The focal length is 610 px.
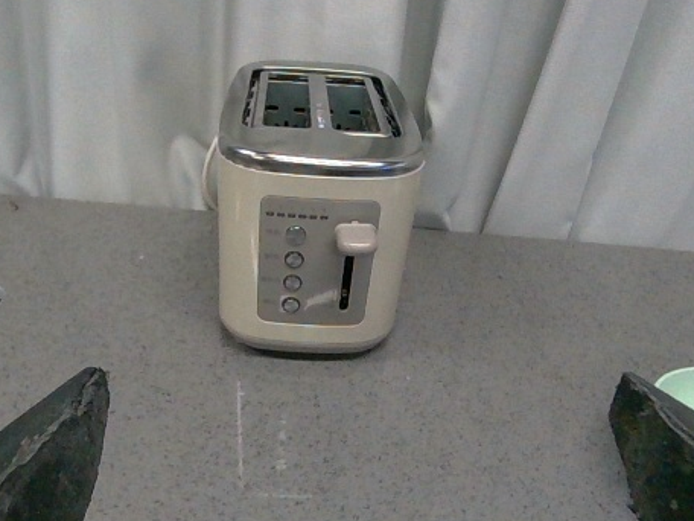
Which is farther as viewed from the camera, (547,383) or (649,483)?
(547,383)

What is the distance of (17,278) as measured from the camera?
56.9cm

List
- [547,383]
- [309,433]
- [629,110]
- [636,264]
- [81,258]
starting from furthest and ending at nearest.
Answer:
1. [636,264]
2. [629,110]
3. [81,258]
4. [547,383]
5. [309,433]

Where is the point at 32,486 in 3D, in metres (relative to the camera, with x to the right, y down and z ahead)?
(-0.039, 0.028, 0.072)

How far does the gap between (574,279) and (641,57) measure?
9.11 inches

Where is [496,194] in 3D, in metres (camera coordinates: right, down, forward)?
(0.168, -0.075, 0.706)

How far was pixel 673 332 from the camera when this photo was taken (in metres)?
0.603

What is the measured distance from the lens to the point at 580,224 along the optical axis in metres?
0.737

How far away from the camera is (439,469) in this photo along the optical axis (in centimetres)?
42.6

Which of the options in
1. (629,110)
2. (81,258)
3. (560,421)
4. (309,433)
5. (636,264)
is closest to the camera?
(309,433)

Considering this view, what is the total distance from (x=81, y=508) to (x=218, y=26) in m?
0.605

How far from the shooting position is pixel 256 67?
576 millimetres

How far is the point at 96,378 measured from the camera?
3.58 inches

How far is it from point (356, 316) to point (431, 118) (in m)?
0.252

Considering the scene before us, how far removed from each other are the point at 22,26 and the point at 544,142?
0.564 metres

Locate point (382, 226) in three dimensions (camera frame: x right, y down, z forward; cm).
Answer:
(2.5, -2.4, 43.9)

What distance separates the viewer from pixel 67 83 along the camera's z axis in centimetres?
63.5

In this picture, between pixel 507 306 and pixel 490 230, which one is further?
pixel 490 230

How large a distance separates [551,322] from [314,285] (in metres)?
0.264

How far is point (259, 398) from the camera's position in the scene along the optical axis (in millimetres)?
465

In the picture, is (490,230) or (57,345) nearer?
(57,345)

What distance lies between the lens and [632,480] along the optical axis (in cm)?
9.5

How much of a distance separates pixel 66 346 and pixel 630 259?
607 millimetres
